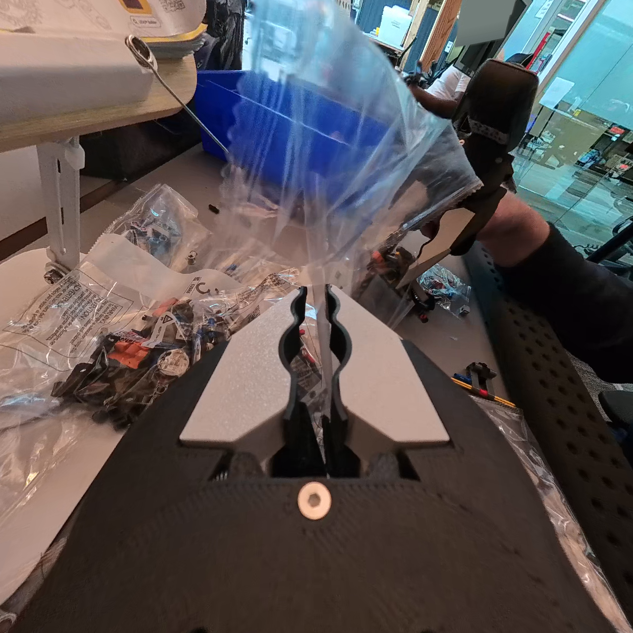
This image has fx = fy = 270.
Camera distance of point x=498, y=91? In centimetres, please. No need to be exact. 19 cm
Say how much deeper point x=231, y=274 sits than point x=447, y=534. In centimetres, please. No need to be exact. 24 cm
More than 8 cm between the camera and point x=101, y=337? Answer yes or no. yes
